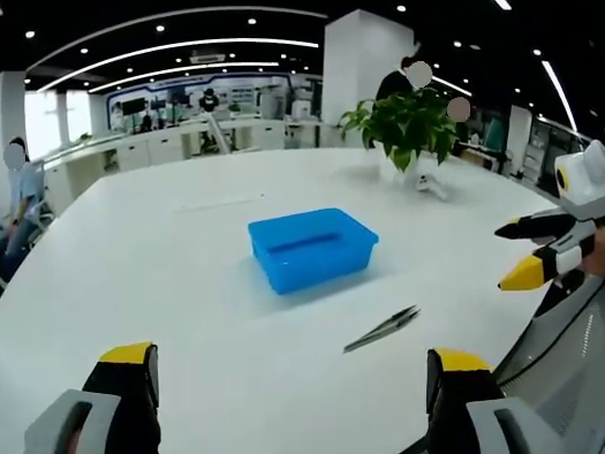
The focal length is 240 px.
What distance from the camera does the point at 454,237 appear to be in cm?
46.5

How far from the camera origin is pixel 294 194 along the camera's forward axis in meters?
0.629

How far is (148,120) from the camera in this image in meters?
4.182

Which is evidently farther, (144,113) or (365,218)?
(144,113)

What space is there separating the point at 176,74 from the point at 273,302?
5.854m

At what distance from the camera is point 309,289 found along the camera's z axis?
0.327m

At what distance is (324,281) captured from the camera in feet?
1.120

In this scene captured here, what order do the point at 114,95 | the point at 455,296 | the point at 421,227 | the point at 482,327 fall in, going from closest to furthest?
1. the point at 482,327
2. the point at 455,296
3. the point at 421,227
4. the point at 114,95

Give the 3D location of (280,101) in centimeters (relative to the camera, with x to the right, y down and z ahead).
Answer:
(-30.0, -177.9, 312.9)

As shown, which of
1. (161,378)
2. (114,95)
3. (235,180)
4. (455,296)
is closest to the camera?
(161,378)

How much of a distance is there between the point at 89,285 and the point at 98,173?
361.3 cm

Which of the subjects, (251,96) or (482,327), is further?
(251,96)

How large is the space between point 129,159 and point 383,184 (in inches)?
103.66

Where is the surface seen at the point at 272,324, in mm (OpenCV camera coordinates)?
(-35, 116, 271)

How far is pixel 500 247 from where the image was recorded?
43.8 centimetres

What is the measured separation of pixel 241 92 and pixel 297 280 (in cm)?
538.1

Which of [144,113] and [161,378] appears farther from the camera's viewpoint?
[144,113]

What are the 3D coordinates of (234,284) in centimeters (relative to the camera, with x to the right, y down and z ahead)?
(-9.6, 8.1, 32.8)

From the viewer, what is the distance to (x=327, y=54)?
121.89 inches

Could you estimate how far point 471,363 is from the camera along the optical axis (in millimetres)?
70

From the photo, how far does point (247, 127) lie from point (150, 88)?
3.720 metres

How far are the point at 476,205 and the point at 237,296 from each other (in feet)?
2.514

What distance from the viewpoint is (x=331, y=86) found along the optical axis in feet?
10.657
